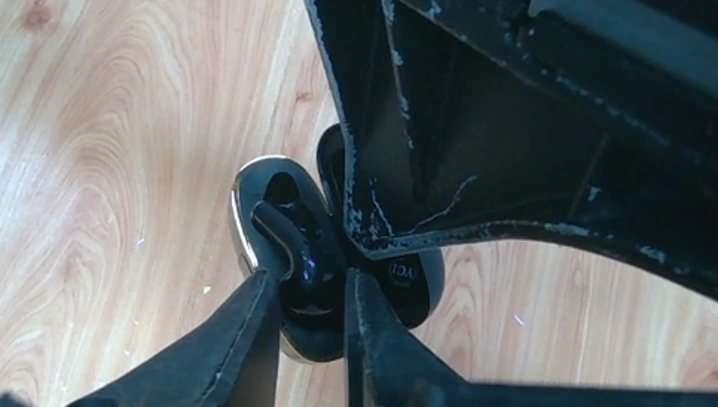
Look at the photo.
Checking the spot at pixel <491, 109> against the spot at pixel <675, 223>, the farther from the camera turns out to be the spot at pixel <491, 109>.
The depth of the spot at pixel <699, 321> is 40.2cm.
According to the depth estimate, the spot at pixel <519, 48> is 7.3cm from the camera.
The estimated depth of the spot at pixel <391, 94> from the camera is 12.0cm.
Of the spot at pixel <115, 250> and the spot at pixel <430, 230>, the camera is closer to the spot at pixel <430, 230>.
